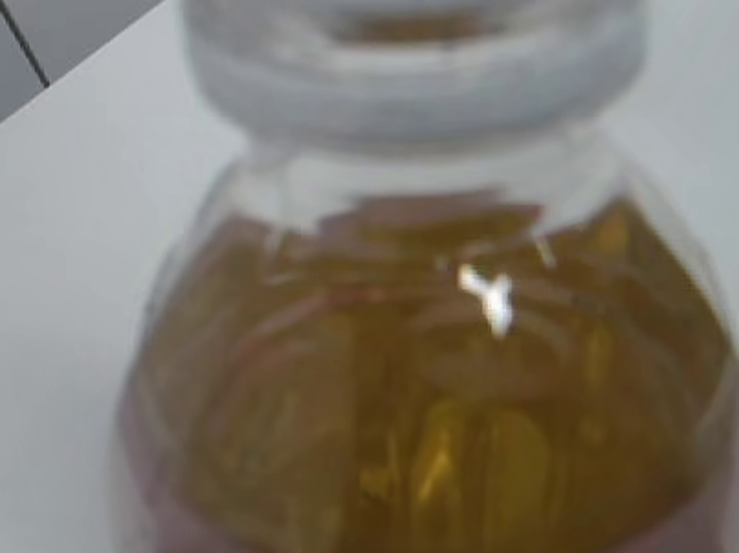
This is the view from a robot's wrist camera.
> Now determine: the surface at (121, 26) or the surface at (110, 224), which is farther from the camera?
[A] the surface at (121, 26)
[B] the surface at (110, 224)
A
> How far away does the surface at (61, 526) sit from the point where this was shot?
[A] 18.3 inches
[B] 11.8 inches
B
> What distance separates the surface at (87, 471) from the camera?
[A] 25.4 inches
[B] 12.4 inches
B
